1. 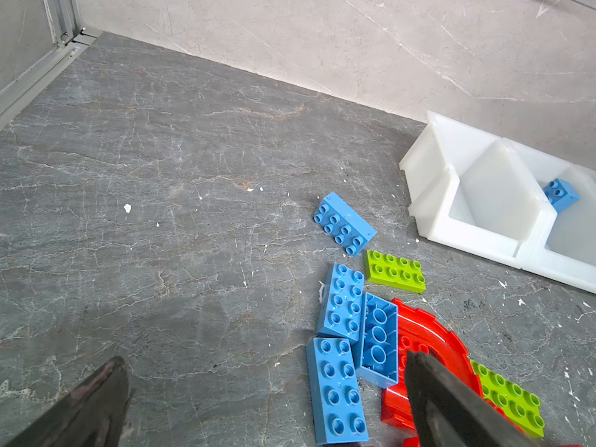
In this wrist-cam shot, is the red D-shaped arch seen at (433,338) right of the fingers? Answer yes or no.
Yes.
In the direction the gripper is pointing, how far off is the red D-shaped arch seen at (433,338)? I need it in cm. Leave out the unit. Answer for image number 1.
12.5
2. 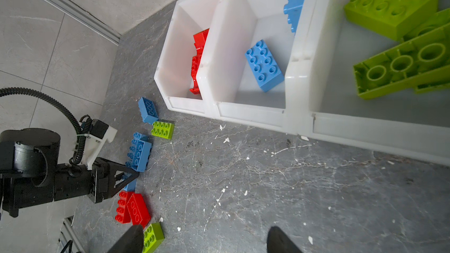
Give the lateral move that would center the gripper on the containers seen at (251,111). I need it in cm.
5.9 to the right
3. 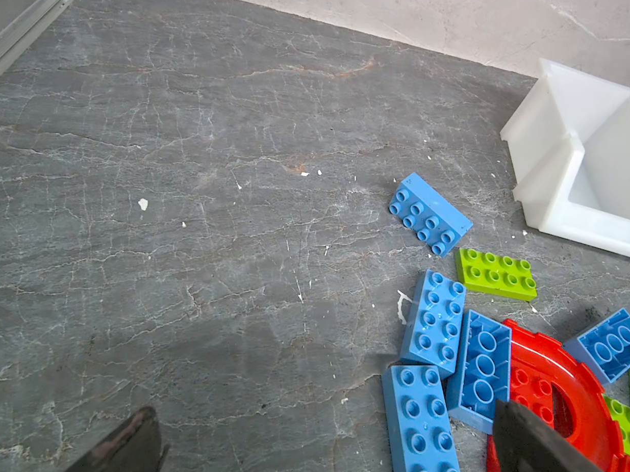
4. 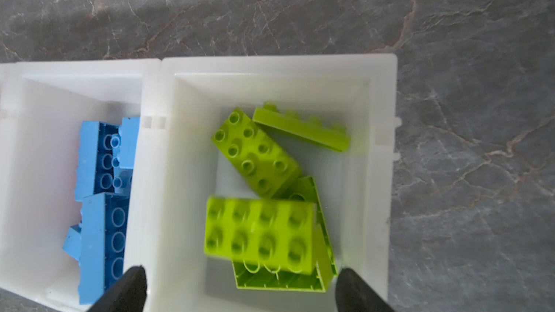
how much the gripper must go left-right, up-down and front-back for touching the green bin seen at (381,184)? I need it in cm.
6.1 to the right / 2.3 up / 2.4 forward
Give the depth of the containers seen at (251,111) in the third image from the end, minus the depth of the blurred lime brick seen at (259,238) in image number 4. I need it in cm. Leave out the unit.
8.5
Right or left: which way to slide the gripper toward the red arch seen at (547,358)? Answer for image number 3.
right
